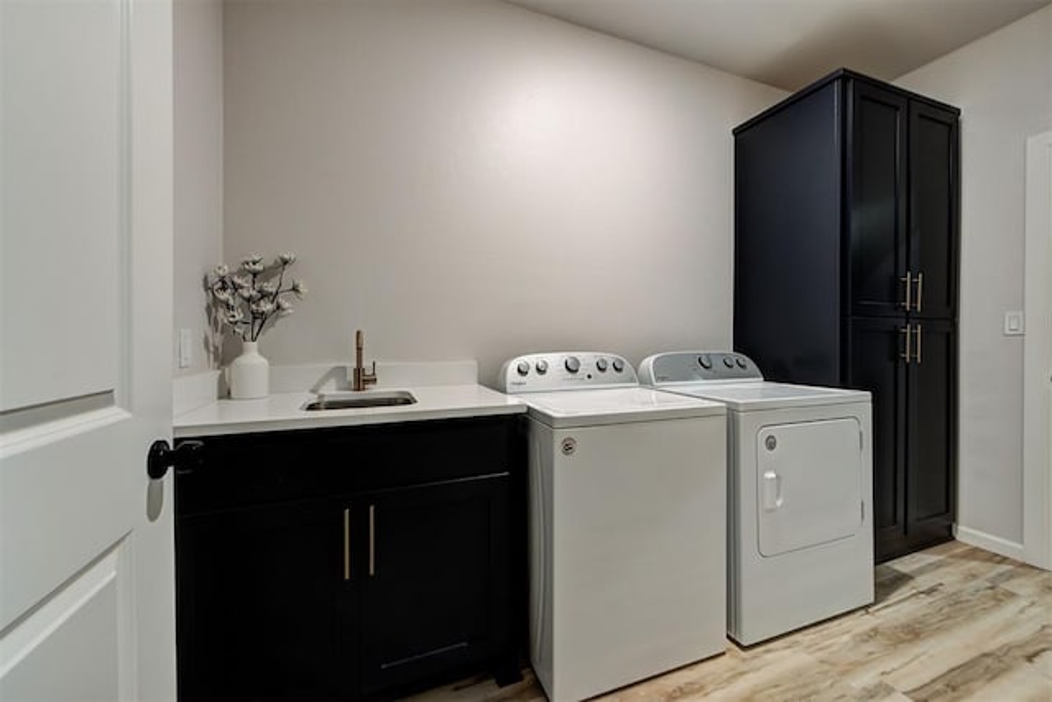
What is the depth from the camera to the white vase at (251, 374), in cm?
161.2
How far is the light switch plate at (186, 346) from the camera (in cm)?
137.9
